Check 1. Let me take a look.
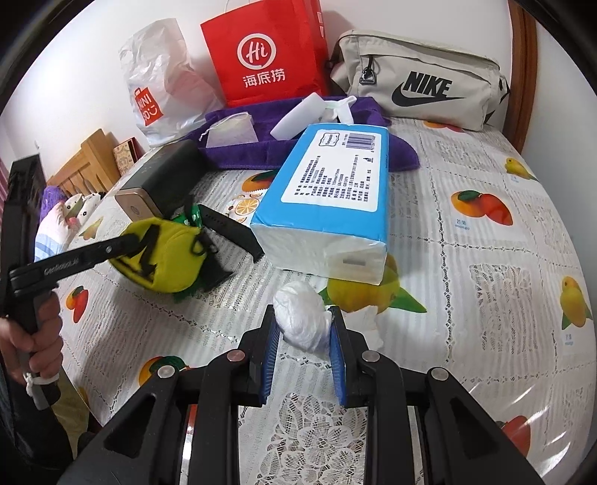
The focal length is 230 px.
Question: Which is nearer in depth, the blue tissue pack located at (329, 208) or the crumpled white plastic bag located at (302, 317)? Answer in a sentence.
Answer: For the blue tissue pack located at (329, 208) versus the crumpled white plastic bag located at (302, 317), closer to the camera is the crumpled white plastic bag.

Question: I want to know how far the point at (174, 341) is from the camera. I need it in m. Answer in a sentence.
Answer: From the lens, the point at (174, 341) is about 0.161 m away.

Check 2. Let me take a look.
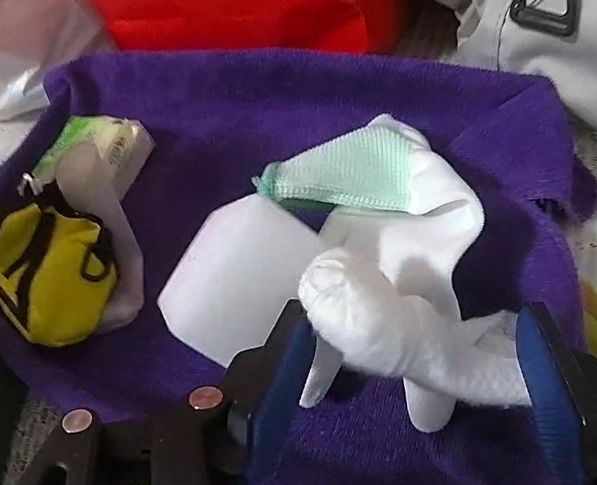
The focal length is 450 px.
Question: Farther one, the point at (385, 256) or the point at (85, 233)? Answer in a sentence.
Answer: Out of the point at (385, 256) and the point at (85, 233), the one further from the camera is the point at (85, 233).

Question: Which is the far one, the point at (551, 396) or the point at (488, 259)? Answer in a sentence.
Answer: Of the two, the point at (551, 396) and the point at (488, 259), the farther is the point at (488, 259).

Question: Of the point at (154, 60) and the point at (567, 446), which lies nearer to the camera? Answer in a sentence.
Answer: Between the point at (567, 446) and the point at (154, 60), the nearer to the camera turns out to be the point at (567, 446).

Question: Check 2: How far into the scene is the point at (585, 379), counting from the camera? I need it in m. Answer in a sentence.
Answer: The point at (585, 379) appears at a camera distance of 0.071 m.

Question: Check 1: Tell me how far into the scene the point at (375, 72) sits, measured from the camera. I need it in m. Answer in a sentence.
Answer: The camera is separated from the point at (375, 72) by 0.306 m.

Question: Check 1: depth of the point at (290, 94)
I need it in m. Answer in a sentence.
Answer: The camera is separated from the point at (290, 94) by 0.388 m.

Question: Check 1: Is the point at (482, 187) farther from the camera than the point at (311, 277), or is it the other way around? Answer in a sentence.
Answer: Between the point at (311, 277) and the point at (482, 187), the one that lies farther from the camera is the point at (482, 187).

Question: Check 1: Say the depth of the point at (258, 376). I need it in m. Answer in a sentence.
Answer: The point at (258, 376) is at a depth of 0.069 m.

